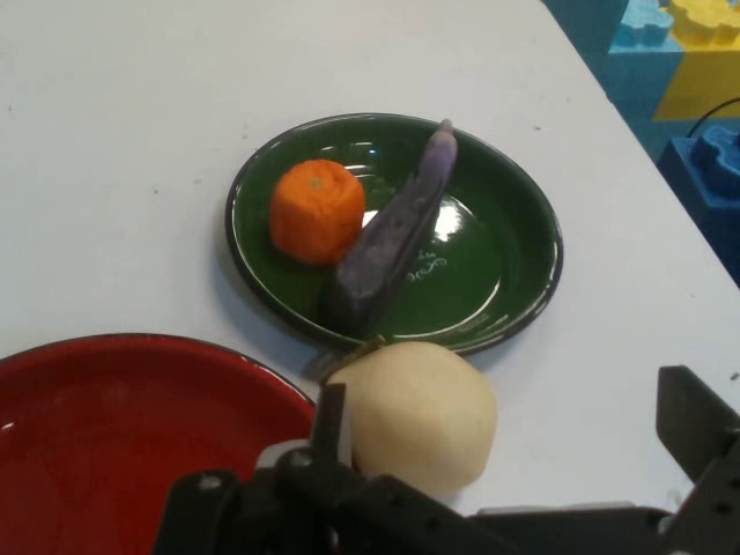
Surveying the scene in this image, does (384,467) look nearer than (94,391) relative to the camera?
Yes

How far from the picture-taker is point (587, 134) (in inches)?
23.91

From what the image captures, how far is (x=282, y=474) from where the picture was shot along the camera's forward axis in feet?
0.402

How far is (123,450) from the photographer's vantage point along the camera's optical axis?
363 mm

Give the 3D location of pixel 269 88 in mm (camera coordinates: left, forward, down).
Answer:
(85, 593, -159)

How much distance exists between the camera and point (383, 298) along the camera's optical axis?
0.423m

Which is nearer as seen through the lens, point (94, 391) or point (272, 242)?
point (94, 391)

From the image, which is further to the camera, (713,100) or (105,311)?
(713,100)

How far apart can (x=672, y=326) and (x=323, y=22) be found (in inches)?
16.61

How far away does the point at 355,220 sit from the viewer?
46.3cm

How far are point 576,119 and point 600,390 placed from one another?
11.08 inches

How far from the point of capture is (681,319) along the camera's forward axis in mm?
482

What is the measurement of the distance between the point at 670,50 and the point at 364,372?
3.611 feet

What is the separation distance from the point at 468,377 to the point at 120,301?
0.220m

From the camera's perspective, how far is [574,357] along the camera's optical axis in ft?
1.472

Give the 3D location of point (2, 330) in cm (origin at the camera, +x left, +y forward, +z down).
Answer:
(21.2, 40.8, 3.1)

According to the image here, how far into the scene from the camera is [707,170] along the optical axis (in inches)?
40.07
